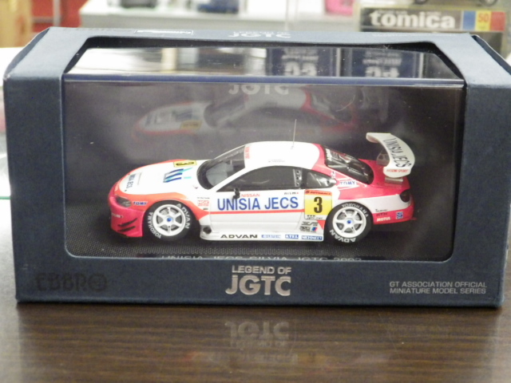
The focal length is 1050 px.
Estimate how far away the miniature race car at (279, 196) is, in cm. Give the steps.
Opposite edges: (110, 209), (410, 184)
Actual span: about 10.3 cm
Span in pixels = sqrt((410 - 110)^2 + (209 - 184)^2) = 301 px
Depth = focal length * actual span / span in pixels = 1050 * 10.3 / 301 = 35.9 cm
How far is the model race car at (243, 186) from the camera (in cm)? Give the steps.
Opposite edges: (110, 207), (409, 182)
Actual span: about 10.3 cm
Span in pixels = sqrt((409 - 110)^2 + (207 - 182)^2) = 300 px
Depth = focal length * actual span / span in pixels = 1050 * 10.3 / 300 = 36.0 cm
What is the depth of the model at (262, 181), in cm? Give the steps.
Opposite edges: (109, 208), (409, 183)
Actual span: about 10.3 cm
Span in pixels = sqrt((409 - 109)^2 + (208 - 183)^2) = 301 px
Depth = focal length * actual span / span in pixels = 1050 * 10.3 / 301 = 35.9 cm
